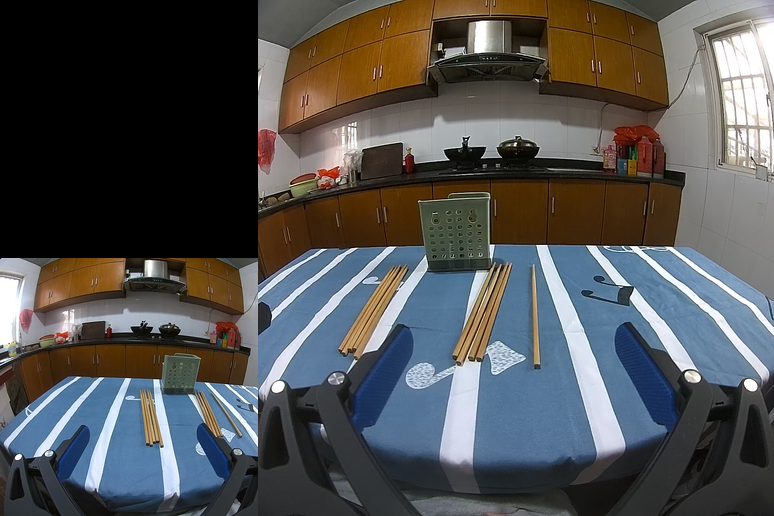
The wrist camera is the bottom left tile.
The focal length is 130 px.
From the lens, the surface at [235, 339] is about 1.487 m away.
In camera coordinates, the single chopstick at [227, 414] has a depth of 0.312 m.
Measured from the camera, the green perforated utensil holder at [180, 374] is 0.436 m away.
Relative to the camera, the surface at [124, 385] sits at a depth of 0.545 m.
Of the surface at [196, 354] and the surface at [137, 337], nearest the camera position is the surface at [196, 354].
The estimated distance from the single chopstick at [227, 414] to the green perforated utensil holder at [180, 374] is 0.219 m.
